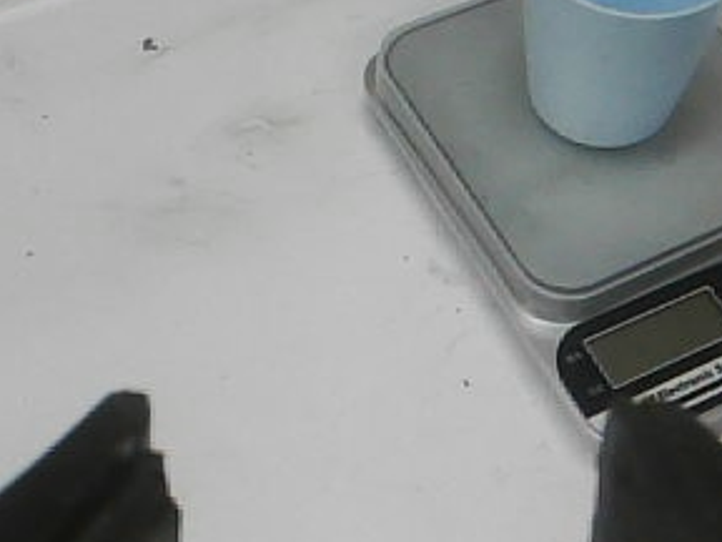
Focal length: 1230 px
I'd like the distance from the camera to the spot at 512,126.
46.5 cm.
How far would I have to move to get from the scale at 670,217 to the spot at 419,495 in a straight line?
13.4 cm.
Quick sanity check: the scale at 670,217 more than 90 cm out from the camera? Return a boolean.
False
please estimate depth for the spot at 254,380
44.9 cm.
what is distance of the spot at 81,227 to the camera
48.8 cm.
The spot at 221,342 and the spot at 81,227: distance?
7.9 cm.
